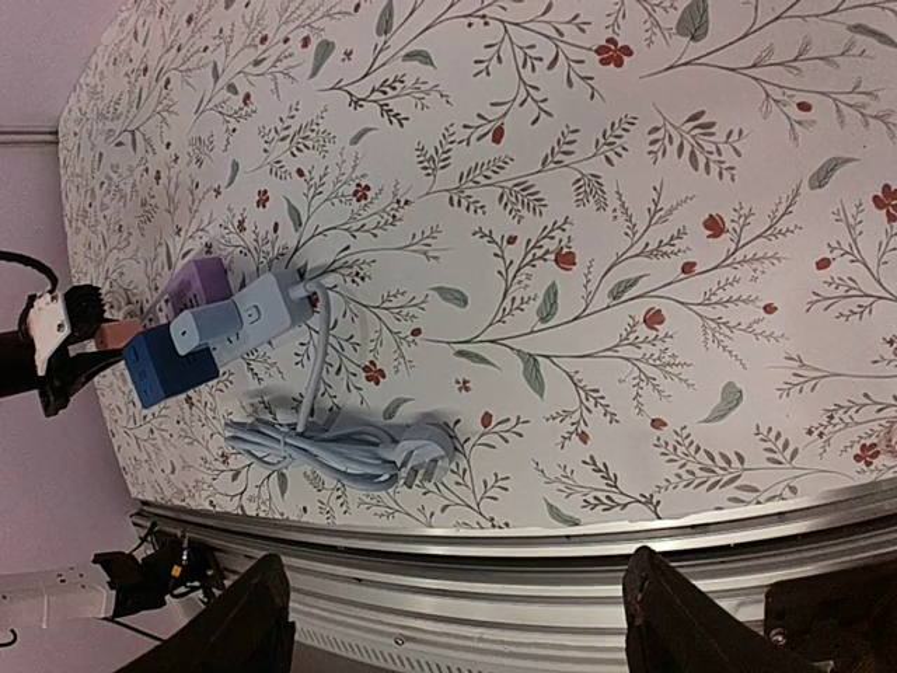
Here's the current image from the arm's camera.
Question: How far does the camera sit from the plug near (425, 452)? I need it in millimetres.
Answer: Roughly 293 millimetres.

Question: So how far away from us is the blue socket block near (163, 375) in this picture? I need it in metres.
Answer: It's roughly 0.335 metres from the lens.

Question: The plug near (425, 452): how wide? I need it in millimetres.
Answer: I'd put it at 37 millimetres.

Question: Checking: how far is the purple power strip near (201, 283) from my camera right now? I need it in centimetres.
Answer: I'd estimate 37.2 centimetres.

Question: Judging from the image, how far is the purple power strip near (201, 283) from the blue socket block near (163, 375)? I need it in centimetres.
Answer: Roughly 8.6 centimetres in a straight line.

